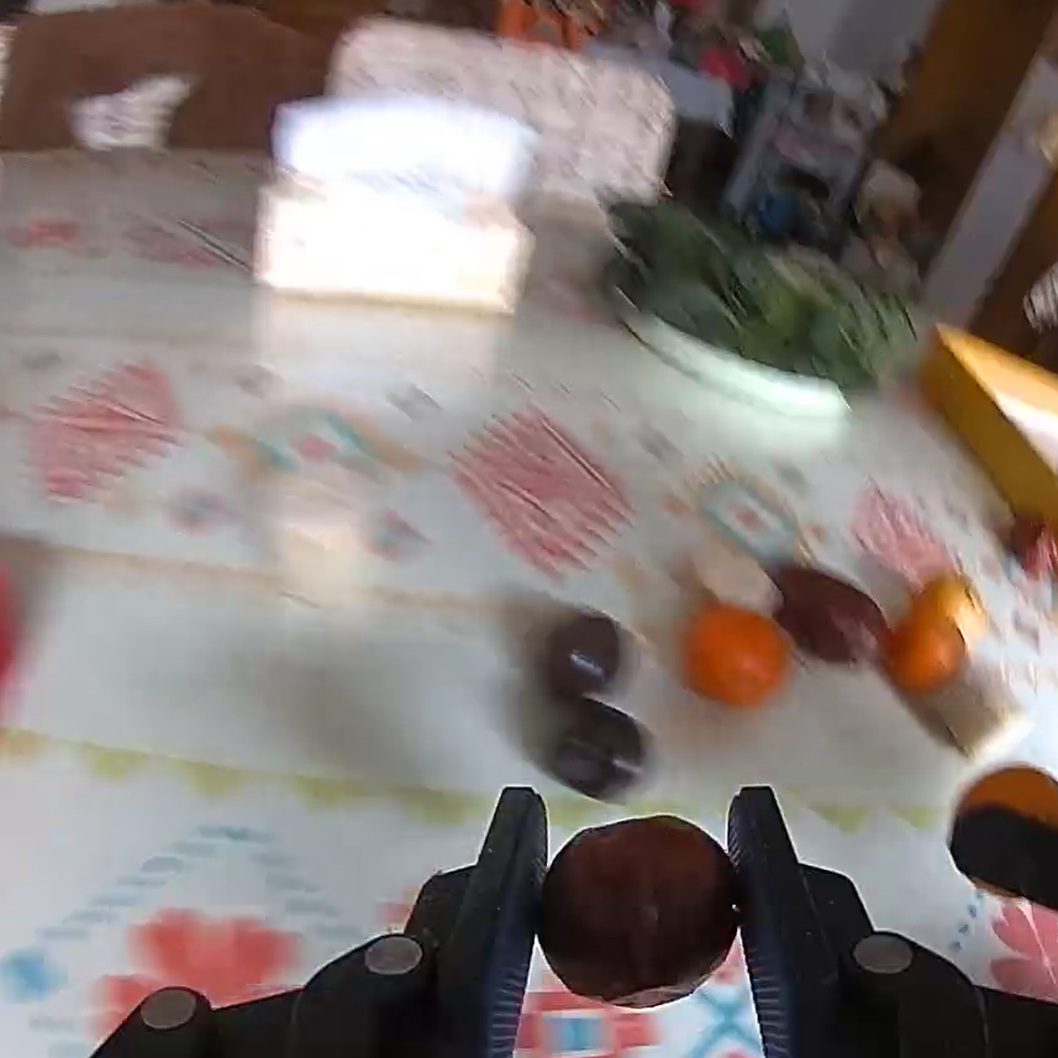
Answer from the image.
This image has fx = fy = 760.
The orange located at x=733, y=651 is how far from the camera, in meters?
0.230 meters.

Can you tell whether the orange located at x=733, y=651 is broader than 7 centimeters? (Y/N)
N.

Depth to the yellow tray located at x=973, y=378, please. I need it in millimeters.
481 millimeters.

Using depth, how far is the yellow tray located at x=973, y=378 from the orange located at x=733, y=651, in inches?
14.5 inches.

